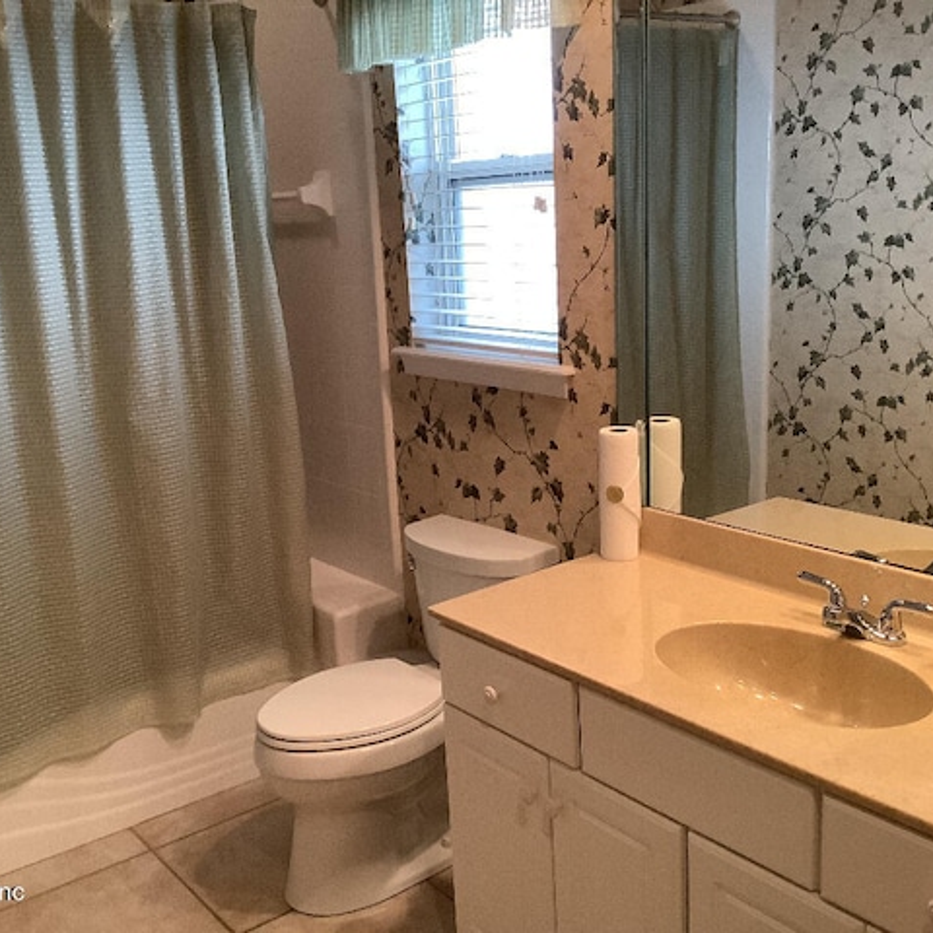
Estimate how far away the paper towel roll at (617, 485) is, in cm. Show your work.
Edges: (619, 425), (619, 562)
Physical span ≈ 26.4 cm
Apparent span = 562 − 425 = 137 px
Focal length ≈ 1060 px
Distance from the camera = focal length × physical span / apparent span = 1060 × 26.4 / 137 = 204.3 cm
